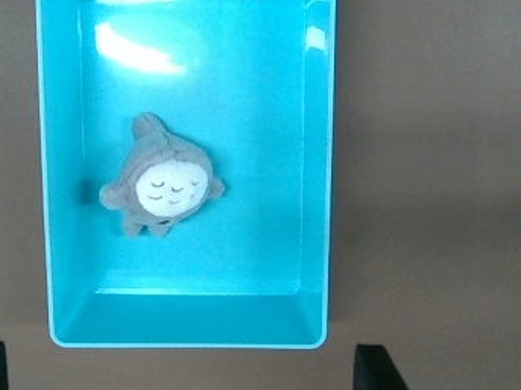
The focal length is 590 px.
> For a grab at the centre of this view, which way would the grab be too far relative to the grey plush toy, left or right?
Right.
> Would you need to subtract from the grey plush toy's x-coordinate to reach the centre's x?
No.
